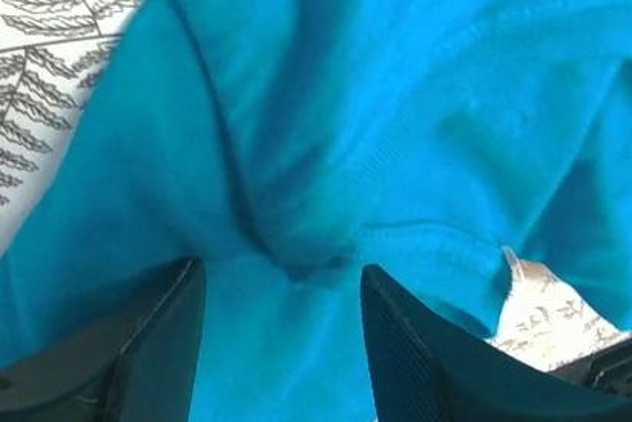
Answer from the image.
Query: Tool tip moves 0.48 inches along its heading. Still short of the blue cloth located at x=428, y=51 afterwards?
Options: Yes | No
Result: Yes
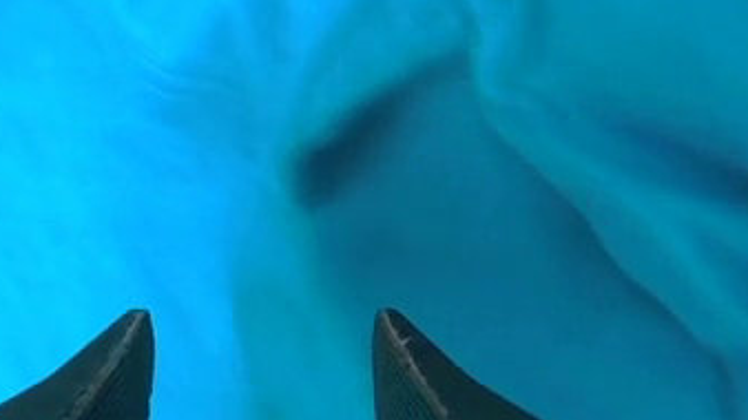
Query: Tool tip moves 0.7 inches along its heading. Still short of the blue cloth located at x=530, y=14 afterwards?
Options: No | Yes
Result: Yes
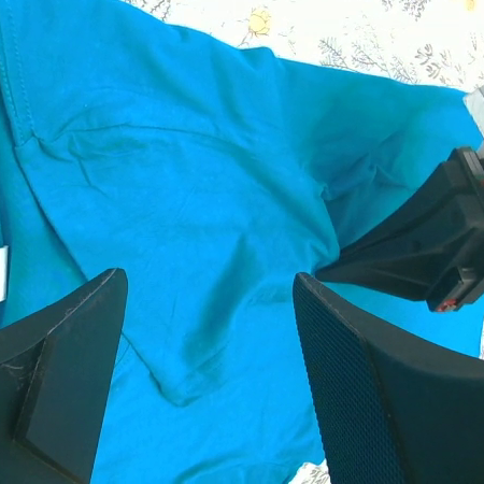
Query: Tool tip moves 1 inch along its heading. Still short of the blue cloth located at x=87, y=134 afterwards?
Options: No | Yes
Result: Yes
